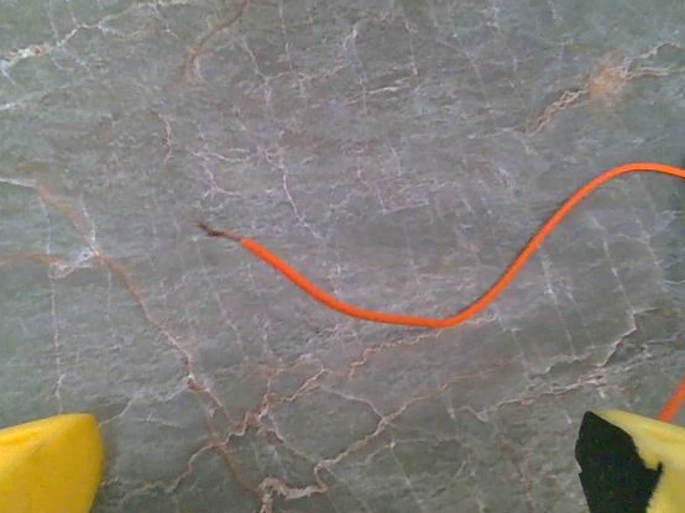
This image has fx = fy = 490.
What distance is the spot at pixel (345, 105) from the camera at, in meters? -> Approximately 0.130 m
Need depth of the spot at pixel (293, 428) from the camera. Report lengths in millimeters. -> Approximately 108 mm
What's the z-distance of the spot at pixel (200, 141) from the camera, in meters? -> Approximately 0.119 m
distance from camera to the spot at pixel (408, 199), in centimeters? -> Approximately 12.8 cm
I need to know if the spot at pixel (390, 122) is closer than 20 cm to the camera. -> Yes
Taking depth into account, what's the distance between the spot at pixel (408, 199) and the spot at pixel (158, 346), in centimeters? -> Approximately 7.1 cm
